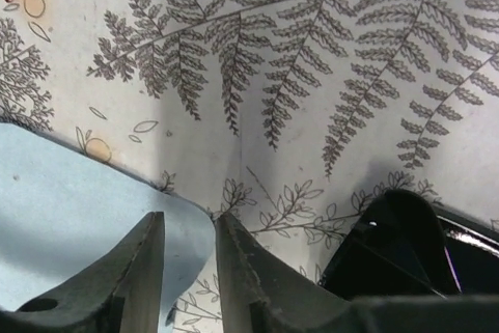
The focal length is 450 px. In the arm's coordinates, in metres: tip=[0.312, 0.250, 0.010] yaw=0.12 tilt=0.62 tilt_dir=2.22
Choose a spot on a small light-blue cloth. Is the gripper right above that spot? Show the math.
Small light-blue cloth: at (18, 207)
Spot straight below the gripper: (195, 213)
Gap right in the picture ≈ -0.077 m
Gap up in the picture ≈ -0.009 m
Picture right, in the arm's axes = (cos(yaw), sin(yaw)) = (cos(0.12), sin(0.12)) = (0.993, 0.120)
Picture up, in the arm's axes = (-sin(yaw), cos(yaw)) = (-0.120, 0.993)
Move = gap right * picture right + gap up * picture up = -0.077 * (0.993, 0.120) + (-0.009) * (-0.120, 0.993) = (-0.075, -0.018) m
New position = tip + move = (0.312, 0.250) + (-0.075, -0.018) = (0.237, 0.232) m
Length of the move = sqrt((-0.075)^2 + (-0.018)^2) = 0.077 m
Lined up (within 0.02 m)? 0.077 >= 0.02, so no
